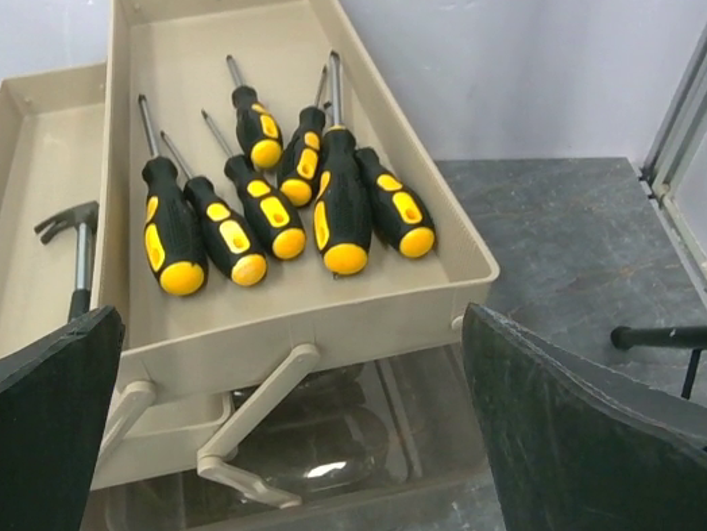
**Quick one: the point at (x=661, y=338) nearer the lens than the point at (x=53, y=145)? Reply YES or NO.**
YES

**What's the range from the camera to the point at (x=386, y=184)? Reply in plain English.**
Seen from the camera, the point at (x=386, y=184) lies at a depth of 305 millimetres.

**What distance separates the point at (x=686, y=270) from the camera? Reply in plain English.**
The z-distance from the camera to the point at (x=686, y=270) is 551 millimetres.

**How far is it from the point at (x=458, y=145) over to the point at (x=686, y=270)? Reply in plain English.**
The 3D distance between the point at (x=458, y=145) and the point at (x=686, y=270) comes to 252 millimetres.

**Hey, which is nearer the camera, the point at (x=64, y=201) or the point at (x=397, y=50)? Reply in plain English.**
Comparing the point at (x=64, y=201) and the point at (x=397, y=50), the smaller distance from the camera belongs to the point at (x=64, y=201).

